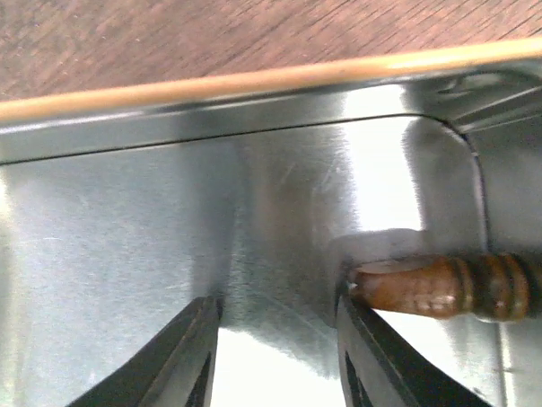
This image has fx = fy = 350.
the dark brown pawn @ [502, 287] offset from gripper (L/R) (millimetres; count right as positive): +54
